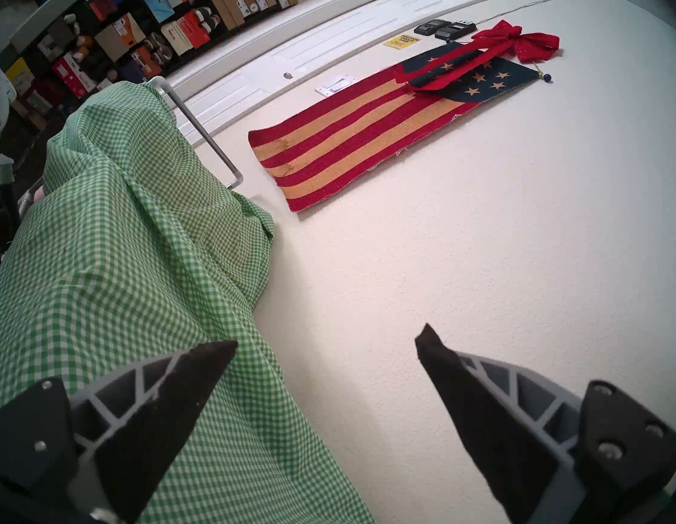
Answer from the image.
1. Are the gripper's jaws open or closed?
Open
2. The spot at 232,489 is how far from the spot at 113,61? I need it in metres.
approx. 2.193 meters
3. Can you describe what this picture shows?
A robot gripper's two dark jaws are in front of a pale wall with a stars-and-stripes fabric hanging and red bow, beside a green checked cloth and some cluttered shelves.
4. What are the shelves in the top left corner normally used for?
They are used for storing and holding items.
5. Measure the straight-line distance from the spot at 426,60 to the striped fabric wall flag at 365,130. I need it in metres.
approx. 0.359 meters
